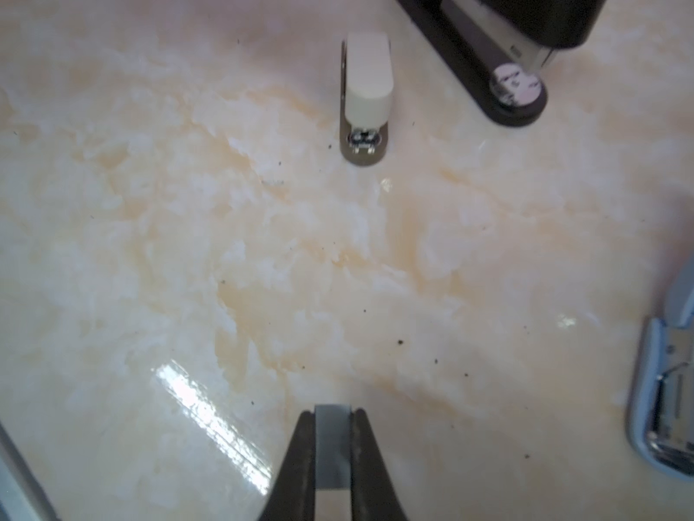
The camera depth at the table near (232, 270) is 5.8 inches.
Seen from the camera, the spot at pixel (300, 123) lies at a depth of 6.9 inches.
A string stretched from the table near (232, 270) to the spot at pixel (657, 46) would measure 11.5 inches.
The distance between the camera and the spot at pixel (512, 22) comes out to 5.9 inches.
